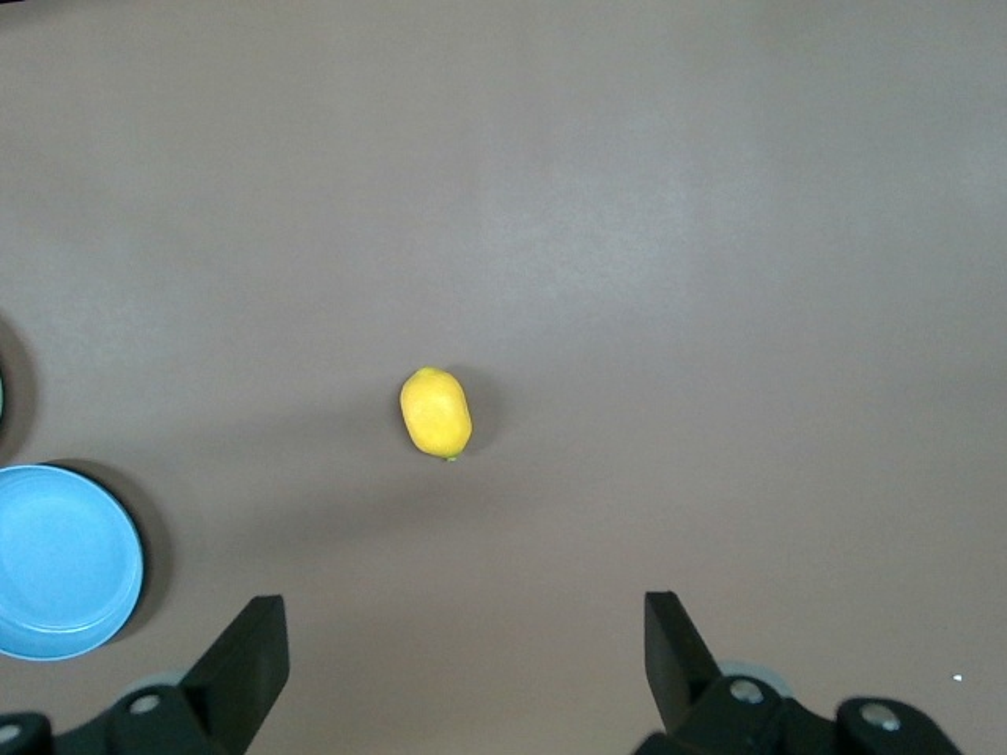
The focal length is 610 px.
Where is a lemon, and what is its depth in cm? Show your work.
Pixel: (435, 409)
Opposite edges: (424, 367), (447, 460)
Size in pixels = √((447 − 424)² + (460 − 367)²) = 96 px
Actual size ≈ 8.9 cm
Depth = focal length × actual size ÷ size in pixels = 610 × 8.9 ÷ 96 = 56.6 cm
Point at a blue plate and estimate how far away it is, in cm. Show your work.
Pixel: (71, 551)
Opposite edges: (71, 472), (71, 656)
Size in pixels = 656 − 472 = 184 px
Actual size ≈ 18.5 cm
Depth = focal length × actual size ÷ size in pixels = 610 × 18.5 ÷ 184 = 61.3 cm
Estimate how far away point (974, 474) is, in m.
0.61
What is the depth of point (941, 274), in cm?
58.4
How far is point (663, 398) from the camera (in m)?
0.60
